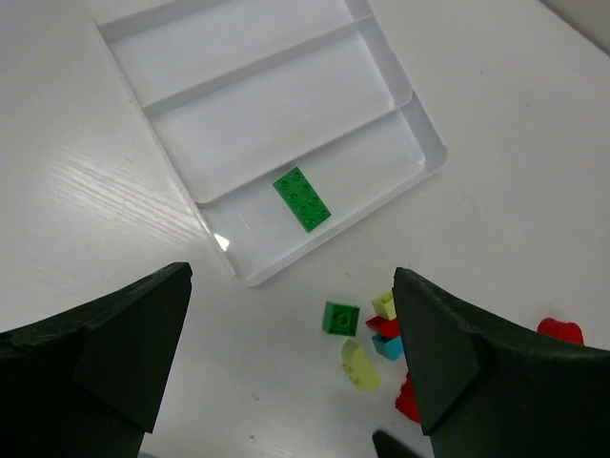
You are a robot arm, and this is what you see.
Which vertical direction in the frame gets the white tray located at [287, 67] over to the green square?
down
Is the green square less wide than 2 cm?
no
